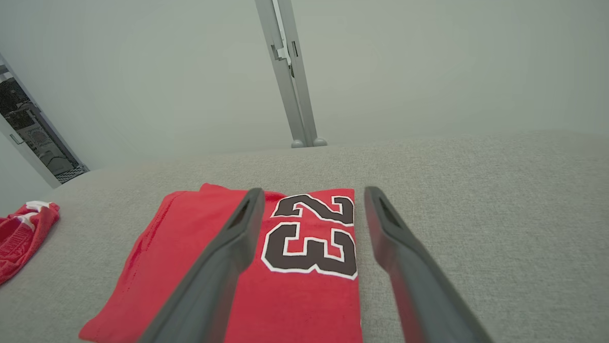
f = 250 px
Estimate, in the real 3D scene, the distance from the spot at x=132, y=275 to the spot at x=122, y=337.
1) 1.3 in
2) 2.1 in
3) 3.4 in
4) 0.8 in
2
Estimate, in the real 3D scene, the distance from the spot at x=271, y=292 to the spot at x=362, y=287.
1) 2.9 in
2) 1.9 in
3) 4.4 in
1
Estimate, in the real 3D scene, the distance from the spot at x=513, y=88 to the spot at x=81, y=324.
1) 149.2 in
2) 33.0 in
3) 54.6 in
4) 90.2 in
2
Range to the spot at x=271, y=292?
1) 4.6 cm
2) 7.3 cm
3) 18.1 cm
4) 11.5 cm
3
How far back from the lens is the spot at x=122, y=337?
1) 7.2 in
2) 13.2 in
1
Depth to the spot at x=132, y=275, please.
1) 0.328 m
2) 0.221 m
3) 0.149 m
2
